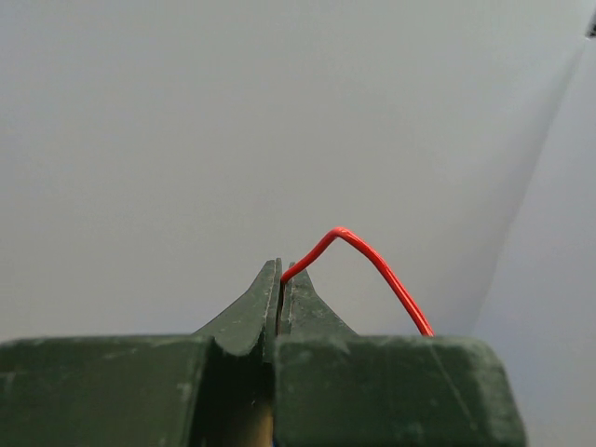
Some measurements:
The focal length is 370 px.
(1) Less than 150 centimetres from the camera: is that where the spot at pixel column 338, row 290 is? Answer yes or no.
Solution: yes
(2) Less than 30 centimetres from the camera: is that where the spot at pixel column 414, row 125 is? Answer yes or no.
Solution: no
(3) Less than 30 centimetres from the camera: is that where the spot at pixel column 143, row 219 is? Answer yes or no.
Solution: no
(4) Less than 40 centimetres from the camera: is that where the spot at pixel column 169, row 129 is? Answer yes or no.
Solution: no
(5) Less than 48 centimetres from the camera: is that where the spot at pixel column 467, row 206 is? Answer yes or no.
Solution: no
(6) Less than 27 centimetres from the camera: is that where the spot at pixel column 115, row 189 is? Answer yes or no.
Solution: no
